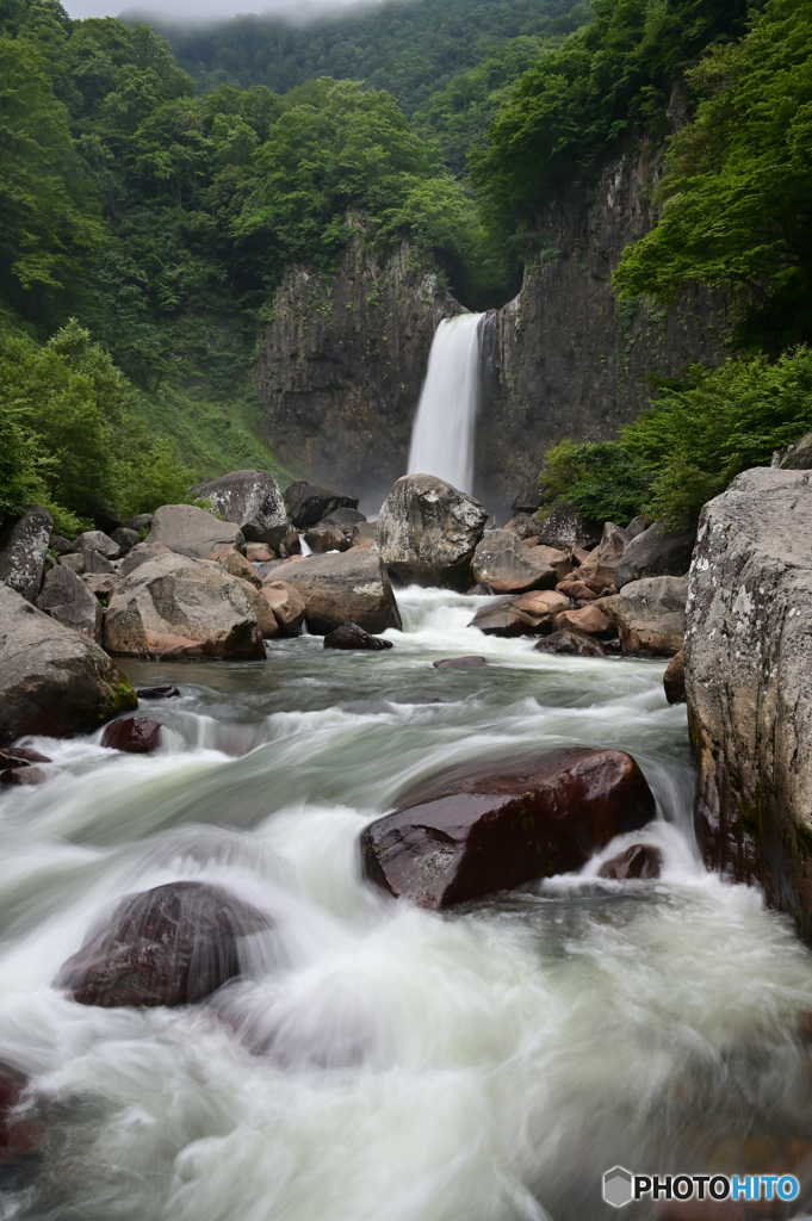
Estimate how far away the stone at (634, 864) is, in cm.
416.8
